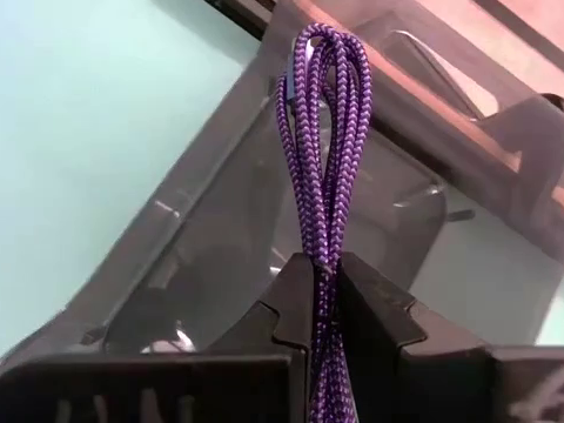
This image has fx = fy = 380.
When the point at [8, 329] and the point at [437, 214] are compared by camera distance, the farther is the point at [437, 214].
